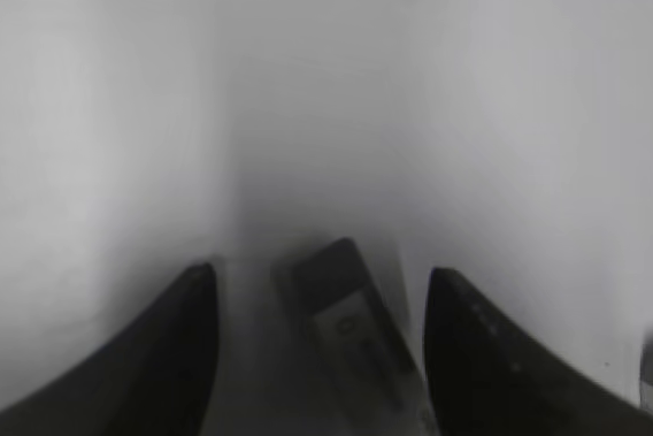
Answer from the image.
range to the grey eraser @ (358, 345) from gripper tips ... 1cm
